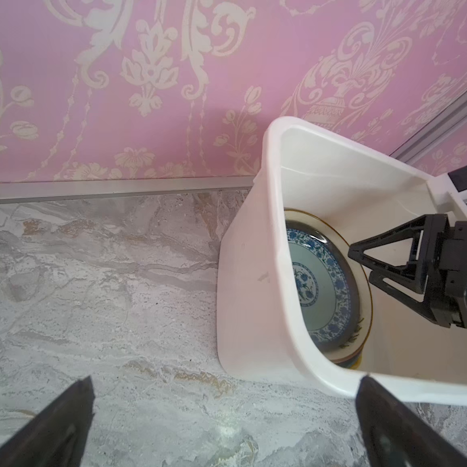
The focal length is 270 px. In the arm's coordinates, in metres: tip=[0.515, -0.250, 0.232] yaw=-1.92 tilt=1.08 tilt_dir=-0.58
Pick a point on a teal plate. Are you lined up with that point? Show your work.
Teal plate: pixel (326, 283)
Where the gripper would land, going straight down: (137, 411)
Gap right in the picture ≈ 0.206 m
Gap up in the picture ≈ 0.135 m
Picture right, in the arm's axes = (cos(yaw), sin(yaw)) = (cos(-1.92), sin(-1.92)) = (-0.342, -0.940)
Picture up, in the arm's axes = (-sin(yaw), cos(yaw)) = (0.940, -0.342)
Move = gap right * picture right + gap up * picture up = 0.206 * (-0.342, -0.940) + 0.135 * (0.940, -0.342) = (0.056, -0.240) m
Target = tip + move = (0.515, -0.250) + (0.056, -0.240) = (0.571, -0.490) m
Length of the move = sqrt(0.056^2 + (-0.240)^2) = 0.246 m
Lined up (within 0.02 m)? 0.246 >= 0.02, so no
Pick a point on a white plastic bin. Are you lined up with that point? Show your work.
White plastic bin: pixel (323, 175)
Where the gripper would land, going straight down: (137, 411)
Gap right in the picture ≈ 0.155 m
Gap up in the picture ≈ 0.220 m
Picture right, in the arm's axes = (cos(yaw), sin(yaw)) = (cos(-1.92), sin(-1.92)) = (-0.342, -0.940)
Picture up, in the arm's axes = (-sin(yaw), cos(yaw)) = (0.940, -0.342)
Move = gap right * picture right + gap up * picture up = 0.155 * (-0.342, -0.940) + 0.220 * (0.940, -0.342) = (0.154, -0.221) m
Target = tip + move = (0.515, -0.250) + (0.154, -0.221) = (0.669, -0.471) m
Length of the move = sqrt(0.154^2 + (-0.221)^2) = 0.269 m
Lined up (within 0.02 m)? 0.269 >= 0.02, so no
